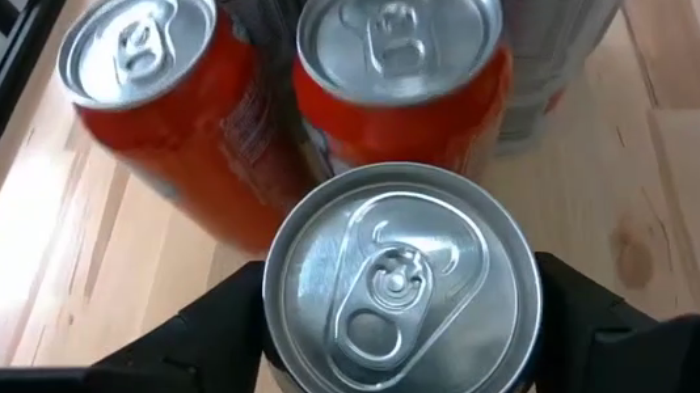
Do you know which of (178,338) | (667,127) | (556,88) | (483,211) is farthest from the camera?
(667,127)

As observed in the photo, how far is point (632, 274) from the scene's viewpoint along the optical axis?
0.781ft

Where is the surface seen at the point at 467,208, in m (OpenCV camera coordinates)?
(0.025, 0.003, 0.093)

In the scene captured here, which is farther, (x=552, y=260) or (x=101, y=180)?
(x=101, y=180)

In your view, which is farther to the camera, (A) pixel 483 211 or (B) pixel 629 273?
(B) pixel 629 273

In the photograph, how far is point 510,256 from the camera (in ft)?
0.29

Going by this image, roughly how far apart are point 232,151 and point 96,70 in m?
0.05

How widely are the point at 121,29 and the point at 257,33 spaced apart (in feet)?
0.16

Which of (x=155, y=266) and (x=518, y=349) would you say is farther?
(x=155, y=266)

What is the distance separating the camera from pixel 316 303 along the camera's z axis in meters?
0.09

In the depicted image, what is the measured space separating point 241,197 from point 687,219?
0.807ft

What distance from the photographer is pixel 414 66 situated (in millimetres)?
110

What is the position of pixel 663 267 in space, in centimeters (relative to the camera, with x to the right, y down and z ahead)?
(17.0, 3.9, 23.8)

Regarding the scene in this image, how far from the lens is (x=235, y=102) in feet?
0.45

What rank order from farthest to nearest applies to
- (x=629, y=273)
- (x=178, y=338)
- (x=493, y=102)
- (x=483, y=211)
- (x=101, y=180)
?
1. (x=101, y=180)
2. (x=629, y=273)
3. (x=493, y=102)
4. (x=483, y=211)
5. (x=178, y=338)

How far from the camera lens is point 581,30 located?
15.4 cm

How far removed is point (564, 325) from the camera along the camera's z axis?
2.99 inches

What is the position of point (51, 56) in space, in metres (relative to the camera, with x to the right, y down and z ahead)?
(-0.286, -0.134, 0.391)

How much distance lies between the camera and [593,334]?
0.222 ft

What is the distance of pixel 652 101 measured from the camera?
28.3cm

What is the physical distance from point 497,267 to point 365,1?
0.08m

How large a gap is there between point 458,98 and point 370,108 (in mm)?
22
